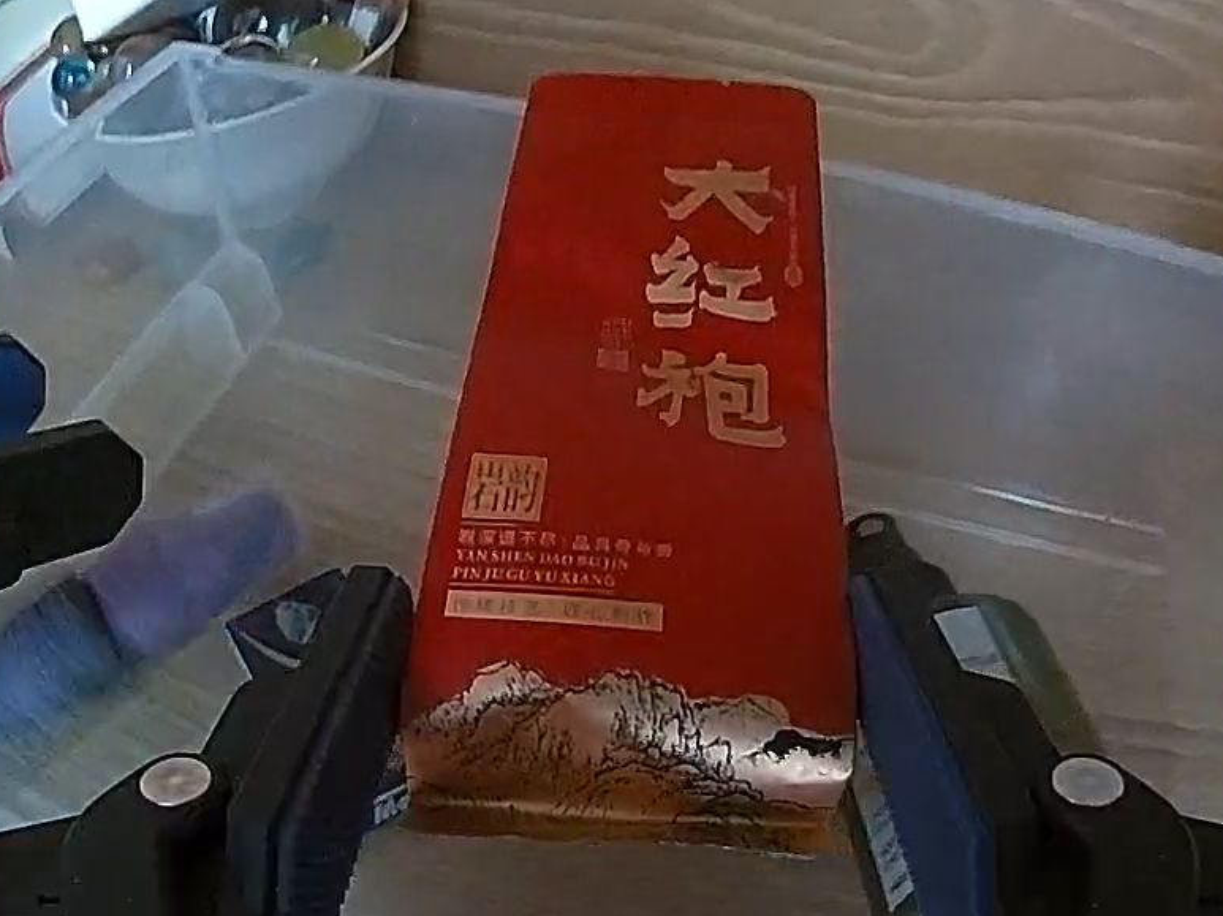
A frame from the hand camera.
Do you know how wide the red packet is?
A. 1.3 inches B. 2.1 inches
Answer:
B
